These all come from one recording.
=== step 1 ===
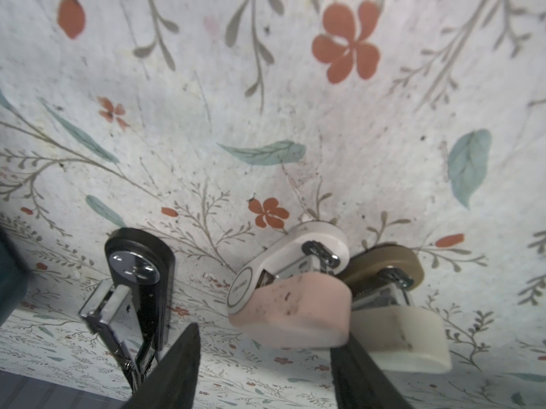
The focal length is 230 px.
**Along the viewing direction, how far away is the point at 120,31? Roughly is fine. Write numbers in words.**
seven centimetres

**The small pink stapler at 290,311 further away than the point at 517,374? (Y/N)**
N

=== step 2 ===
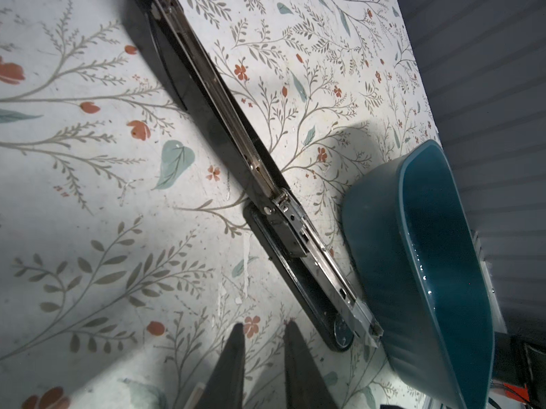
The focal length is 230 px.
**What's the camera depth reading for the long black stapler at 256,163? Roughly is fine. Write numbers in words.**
fifteen centimetres

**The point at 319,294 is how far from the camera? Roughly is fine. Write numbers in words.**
nineteen centimetres

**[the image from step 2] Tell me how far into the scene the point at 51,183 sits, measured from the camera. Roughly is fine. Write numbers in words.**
ten centimetres

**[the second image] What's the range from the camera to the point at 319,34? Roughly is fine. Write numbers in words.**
twenty-seven centimetres

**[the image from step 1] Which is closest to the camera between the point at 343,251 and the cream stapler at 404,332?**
the cream stapler at 404,332

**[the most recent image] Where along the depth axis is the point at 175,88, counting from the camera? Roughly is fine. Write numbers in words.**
fifteen centimetres

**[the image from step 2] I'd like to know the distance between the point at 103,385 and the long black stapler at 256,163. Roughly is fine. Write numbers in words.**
thirteen centimetres

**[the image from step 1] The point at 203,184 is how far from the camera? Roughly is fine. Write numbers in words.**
ten centimetres

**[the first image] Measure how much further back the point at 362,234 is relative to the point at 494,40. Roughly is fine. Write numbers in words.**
five centimetres

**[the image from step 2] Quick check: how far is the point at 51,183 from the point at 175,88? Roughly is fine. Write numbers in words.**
eight centimetres

